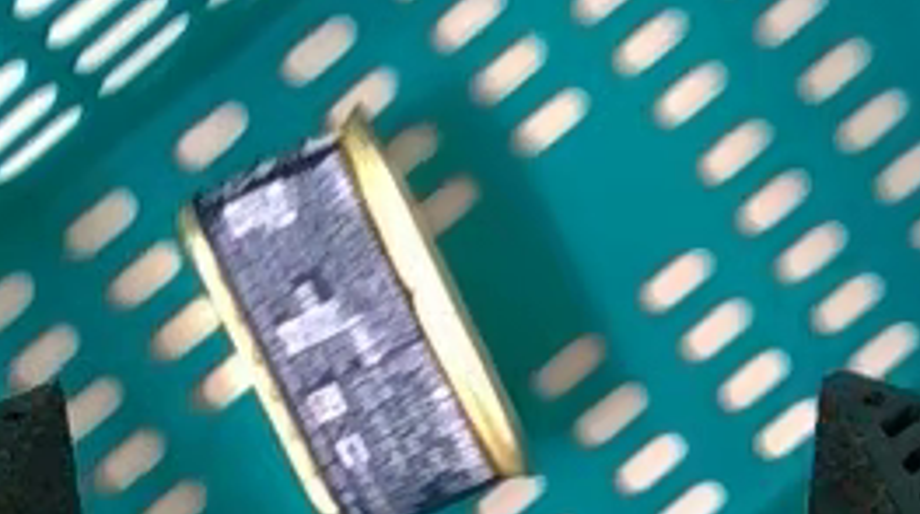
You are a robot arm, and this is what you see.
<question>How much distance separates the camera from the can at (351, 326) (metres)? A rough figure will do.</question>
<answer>around 0.32 m</answer>
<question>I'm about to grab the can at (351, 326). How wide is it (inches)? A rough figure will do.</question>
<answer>around 2 in</answer>
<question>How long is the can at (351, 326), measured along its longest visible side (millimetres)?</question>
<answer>around 92 mm</answer>
